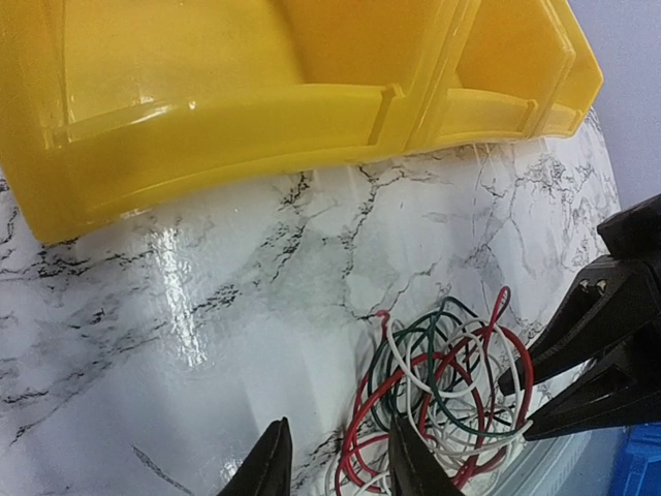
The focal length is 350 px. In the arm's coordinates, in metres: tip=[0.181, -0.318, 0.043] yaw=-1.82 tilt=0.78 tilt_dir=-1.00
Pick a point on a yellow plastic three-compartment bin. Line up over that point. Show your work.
Yellow plastic three-compartment bin: pixel (274, 95)
Spot straight below the gripper: (288, 405)
Gap right in the picture ≈ -0.025 m
Gap up in the picture ≈ 0.093 m
Picture right, in the arm's axes = (cos(yaw), sin(yaw)) = (cos(-1.82), sin(-1.82)) = (-0.247, -0.969)
Picture up, in the arm's axes = (-sin(yaw), cos(yaw)) = (0.969, -0.247)
Move = gap right · picture right + gap up · picture up = -0.025 · (-0.247, -0.969) + 0.093 · (0.969, -0.247) = (0.096, 0.001) m
Target = tip + move = (0.181, -0.318) + (0.096, 0.001) = (0.277, -0.317) m
Distance to move = √(0.096² + 0.001²) = 0.096 m
Already lined up (within 0.02 m)? 0.096 ≥ 0.02, so no
